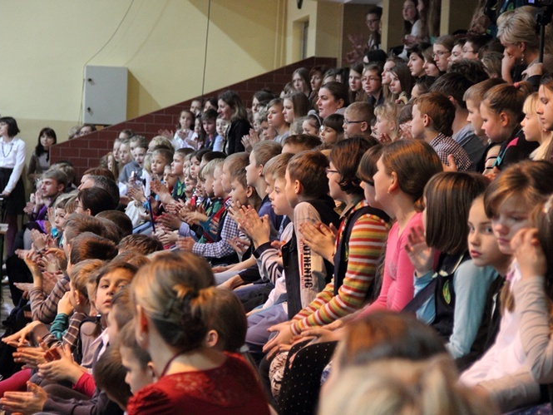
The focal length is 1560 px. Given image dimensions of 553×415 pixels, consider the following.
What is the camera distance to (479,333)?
13.9ft

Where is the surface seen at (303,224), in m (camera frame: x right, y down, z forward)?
(0.10, 0.07, 6.05)

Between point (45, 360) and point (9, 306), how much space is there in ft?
26.1

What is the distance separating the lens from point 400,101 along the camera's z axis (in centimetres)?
1048

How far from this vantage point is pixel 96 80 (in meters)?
22.5

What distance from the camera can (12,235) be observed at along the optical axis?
18.0 meters

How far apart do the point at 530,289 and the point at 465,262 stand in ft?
3.02

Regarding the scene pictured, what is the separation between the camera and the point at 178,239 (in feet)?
31.0

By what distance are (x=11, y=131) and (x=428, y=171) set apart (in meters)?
15.1

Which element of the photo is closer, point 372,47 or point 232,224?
point 232,224

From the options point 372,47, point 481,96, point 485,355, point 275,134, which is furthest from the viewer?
point 372,47

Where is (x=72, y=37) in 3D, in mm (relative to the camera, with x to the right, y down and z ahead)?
(-2968, -2484, 22786)

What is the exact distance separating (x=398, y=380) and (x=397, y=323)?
0.28 meters

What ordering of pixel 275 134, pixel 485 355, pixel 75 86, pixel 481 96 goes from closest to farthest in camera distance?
1. pixel 485 355
2. pixel 481 96
3. pixel 275 134
4. pixel 75 86

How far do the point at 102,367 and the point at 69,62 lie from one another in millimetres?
18881

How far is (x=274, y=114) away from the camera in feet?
40.0

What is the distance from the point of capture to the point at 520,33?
864 cm

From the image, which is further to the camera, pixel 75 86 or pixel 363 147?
pixel 75 86

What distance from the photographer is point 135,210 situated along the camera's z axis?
13.4 m

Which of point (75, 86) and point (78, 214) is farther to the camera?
point (75, 86)

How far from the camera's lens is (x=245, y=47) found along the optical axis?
23.7m

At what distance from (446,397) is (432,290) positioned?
2.76 metres

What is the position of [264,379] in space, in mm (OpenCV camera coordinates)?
(-43, 635, 5771)
